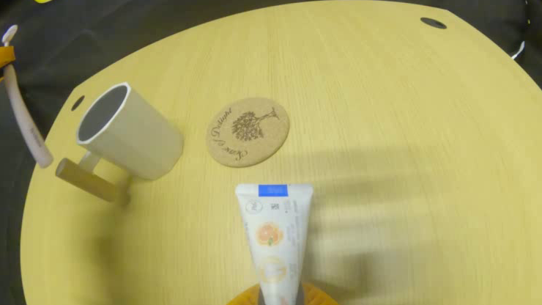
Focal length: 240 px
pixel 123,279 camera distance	19 centimeters
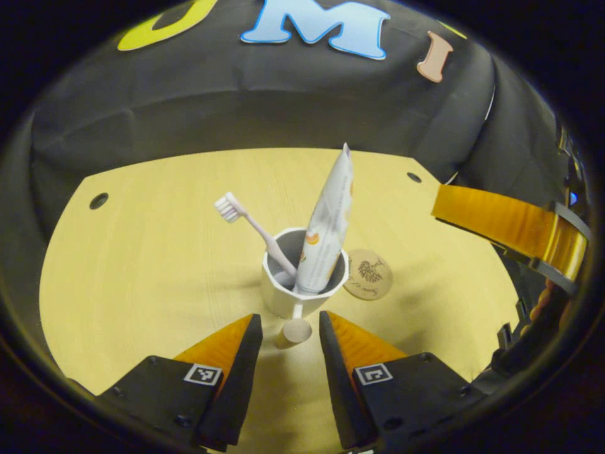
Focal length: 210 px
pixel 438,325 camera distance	24 centimeters
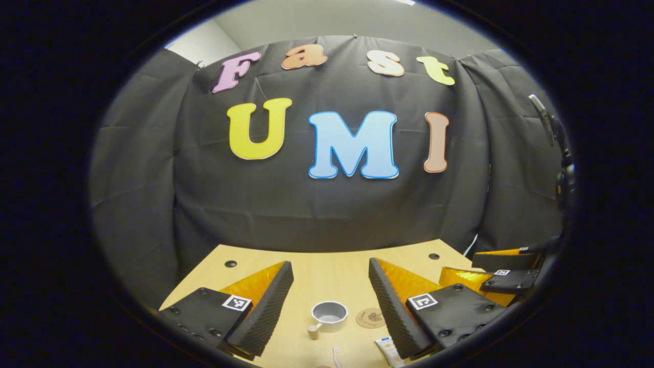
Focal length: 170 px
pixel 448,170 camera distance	63 centimeters
